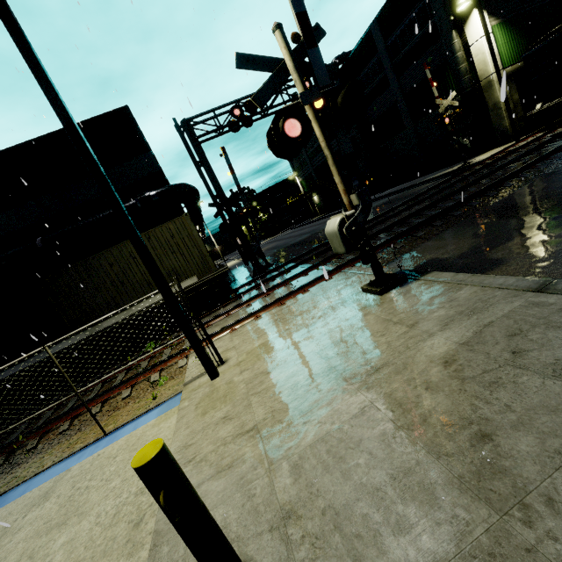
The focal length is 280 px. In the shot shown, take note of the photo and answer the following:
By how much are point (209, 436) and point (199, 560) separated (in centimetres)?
199

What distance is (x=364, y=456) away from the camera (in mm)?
2457

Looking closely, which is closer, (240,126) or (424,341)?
(424,341)

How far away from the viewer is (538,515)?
161cm

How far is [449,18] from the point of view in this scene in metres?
19.6

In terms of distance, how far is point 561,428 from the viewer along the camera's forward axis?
1.96 meters

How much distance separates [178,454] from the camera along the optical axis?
3.71m

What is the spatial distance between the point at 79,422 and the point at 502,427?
8.49 meters

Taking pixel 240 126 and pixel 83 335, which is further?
pixel 240 126

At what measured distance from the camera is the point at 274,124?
190 inches

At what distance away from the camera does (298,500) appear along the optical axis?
235 centimetres

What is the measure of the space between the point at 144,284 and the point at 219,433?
905cm

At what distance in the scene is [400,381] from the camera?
122 inches

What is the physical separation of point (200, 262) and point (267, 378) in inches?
322

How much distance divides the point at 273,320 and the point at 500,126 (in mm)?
24780

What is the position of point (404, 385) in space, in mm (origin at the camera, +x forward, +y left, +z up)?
(3018, -1325, -1127)

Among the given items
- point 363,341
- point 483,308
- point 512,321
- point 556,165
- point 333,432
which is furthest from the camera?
point 556,165

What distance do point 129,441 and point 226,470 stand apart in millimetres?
2855

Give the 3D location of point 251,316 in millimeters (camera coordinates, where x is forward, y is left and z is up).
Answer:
(8078, 846, -1022)

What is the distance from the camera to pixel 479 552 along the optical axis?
5.18 feet

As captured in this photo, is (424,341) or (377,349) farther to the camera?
(377,349)

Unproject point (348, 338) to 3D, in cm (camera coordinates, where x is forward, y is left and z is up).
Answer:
(454, -109, -93)

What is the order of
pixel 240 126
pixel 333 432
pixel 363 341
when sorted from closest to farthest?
pixel 333 432 < pixel 363 341 < pixel 240 126
